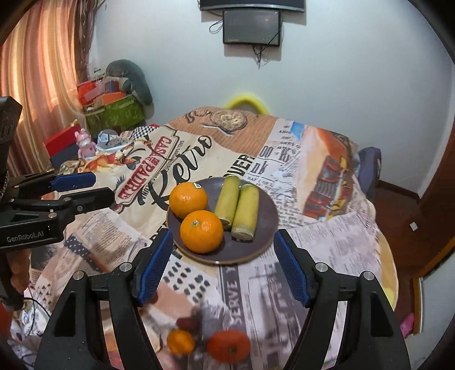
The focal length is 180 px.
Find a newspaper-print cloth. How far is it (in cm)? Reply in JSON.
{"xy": [302, 165], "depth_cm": 42.8}
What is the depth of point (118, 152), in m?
0.40
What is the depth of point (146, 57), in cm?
114.3
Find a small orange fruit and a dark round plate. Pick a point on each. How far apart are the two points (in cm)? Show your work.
Small orange fruit: at (201, 229), depth ≈ 23.5 cm
Dark round plate: at (231, 252), depth ≈ 25.7 cm
Gap across the image ≈ 5.9 cm
Depth gap = 25.7 - 23.5 = 2.2 cm
Total distance = √(gap across the image² + depth gap²) = √(5.9² + 2.2²) = 6.3 cm
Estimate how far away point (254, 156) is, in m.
0.47
